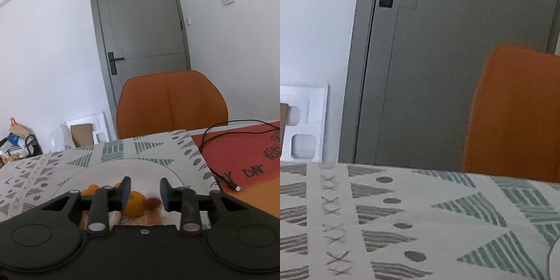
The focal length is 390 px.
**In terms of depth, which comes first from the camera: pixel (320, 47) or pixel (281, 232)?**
Pixel (281, 232).

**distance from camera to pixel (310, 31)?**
Approx. 1.5 m.

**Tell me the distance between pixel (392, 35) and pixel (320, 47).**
Approx. 0.3 m.

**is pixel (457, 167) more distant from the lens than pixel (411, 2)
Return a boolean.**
True

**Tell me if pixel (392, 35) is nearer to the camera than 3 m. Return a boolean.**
True

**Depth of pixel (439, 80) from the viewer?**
Approx. 1.7 m.

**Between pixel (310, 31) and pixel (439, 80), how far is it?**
Approx. 0.6 m.

